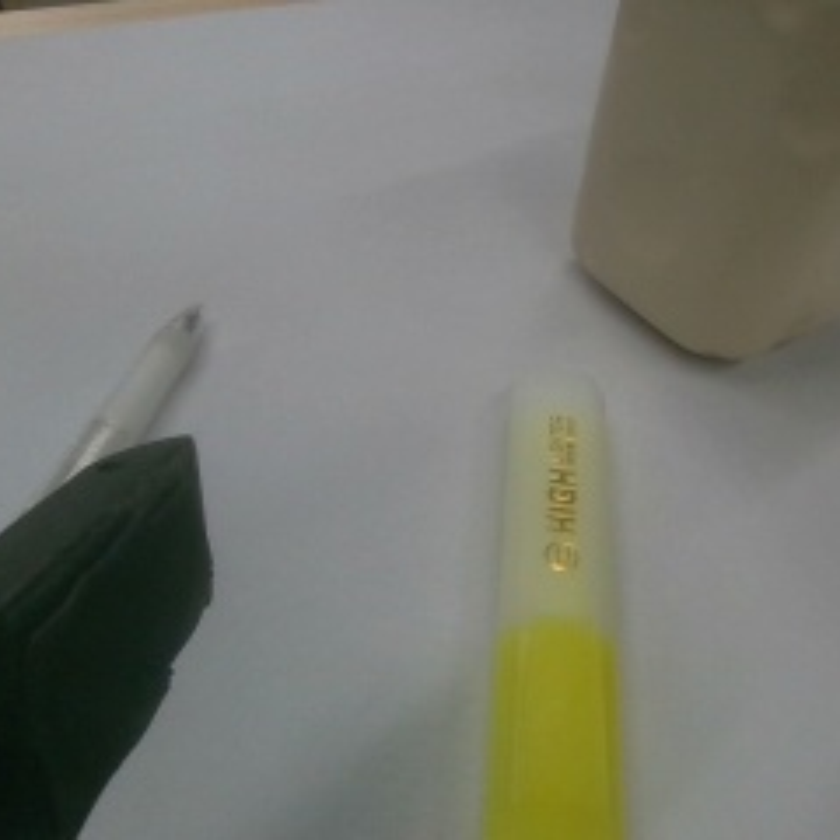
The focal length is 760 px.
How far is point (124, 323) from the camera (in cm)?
22.3
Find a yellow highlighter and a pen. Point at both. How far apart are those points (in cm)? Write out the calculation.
Yellow highlighter: at (554, 796), depth ≈ 12.8 cm
Pen: at (117, 428), depth ≈ 18.7 cm
Gap in the image plane ≈ 11.9 cm
Depth gap = 18.7 − 12.8 = 5.9 cm
Distance = √(gap in the image plane² + depth gap²) = √(11.9² + 5.9²) = 13.3 cm
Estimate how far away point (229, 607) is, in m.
0.16
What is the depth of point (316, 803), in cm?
13.8
